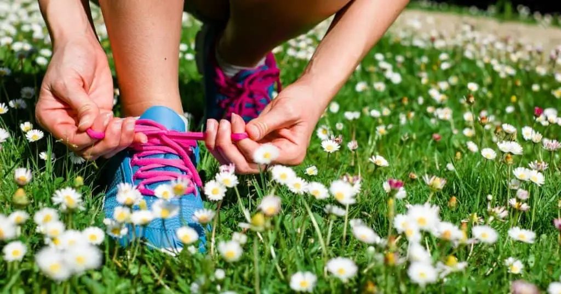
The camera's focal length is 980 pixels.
Input: Where along the depth axis is the pink shoelace at pixel (163,147), counting from the camera?
Output: 101.9 cm.
Input: From this vantage point, how far off is the blue running shoe at pixel (158,171)?
Output: 100.4 cm.
Input: Looking at this photo, what's the depth of the spot at (120,26)?
Output: 102.7 cm.
Input: What's the z-distance of the spot at (218,86) from the camera?
Output: 130.1 cm.
Input: Estimate the distance from the camera to the spot at (18,113).
Output: 125.2 cm.
